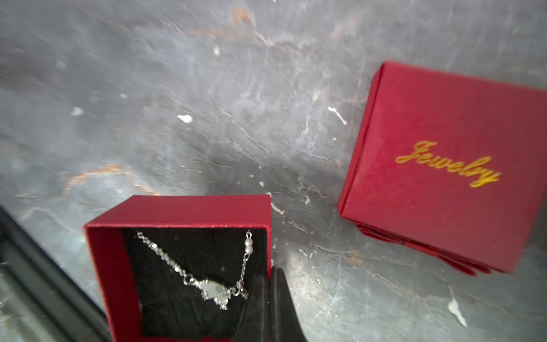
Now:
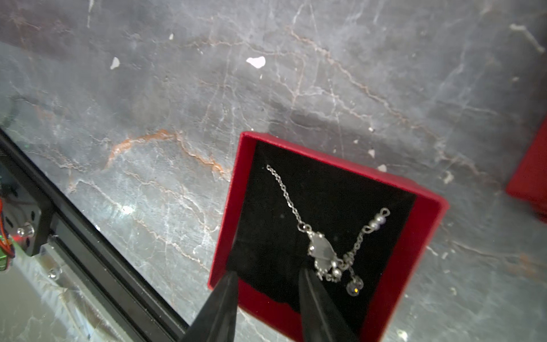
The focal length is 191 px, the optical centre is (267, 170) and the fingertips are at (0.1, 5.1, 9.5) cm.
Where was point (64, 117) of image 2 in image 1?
[27, 152]
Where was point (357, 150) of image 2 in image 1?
[253, 182]
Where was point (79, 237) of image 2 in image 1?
[28, 263]
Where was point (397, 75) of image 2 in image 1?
[272, 133]
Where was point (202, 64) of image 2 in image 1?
[146, 117]
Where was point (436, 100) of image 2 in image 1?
[295, 150]
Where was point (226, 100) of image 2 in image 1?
[163, 144]
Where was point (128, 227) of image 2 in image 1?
[79, 249]
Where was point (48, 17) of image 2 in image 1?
[19, 70]
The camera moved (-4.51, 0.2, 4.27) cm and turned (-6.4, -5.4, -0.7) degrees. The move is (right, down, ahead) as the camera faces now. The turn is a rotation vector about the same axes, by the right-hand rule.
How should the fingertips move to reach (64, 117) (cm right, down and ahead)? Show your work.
Same point in image 1: (27, 152)
Lens distortion: small, but non-square pixels can throw off triangulation
Depth ≈ 17.3 cm
Right of the camera ≈ -18.4 cm
Down from the camera ≈ -4.5 cm
From the fingertips = (right, down, depth) - fingertips = (-18.4, -4.5, 17.3) - (0.1, 5.1, 9.5) = (-18.5, -9.6, 7.8) cm
Is that point where the fingertips would close? no
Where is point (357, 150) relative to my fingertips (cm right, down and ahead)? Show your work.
Same point in image 1: (253, 182)
Lens distortion: small
Corrected for the turn = (253, 182) rotated by (6.4, 5.4, 0.7) degrees = (271, 161)
Shift in x = 271 - 357 = -86 px
Pixels from centre = 271 - 267 = 4 px
Depth = (focal length × move right - pixels from centre × move ahead) / shift = (191 × (-4.51) - 4 × 4.27) / (-86) = (-861.41 - 17.08) / (-86) = -878.49 / (-86) = 10.2 cm
Right of the camera = (x - centre x) × depth / focal length = (357 - 267) × 10.2 / 191 = 4.8 cm
Down from the camera = (y - centre y) × depth / focal length = (150 - 170) × 10.2 / 191 = -1.1 cm
From the fingertips = (right, down, depth) - fingertips = (4.8, -1.1, 10.2) - (0.1, 5.1, 9.5) = (4.7, -6.2, 0.7) cm
Is that point where the fingertips would close? no
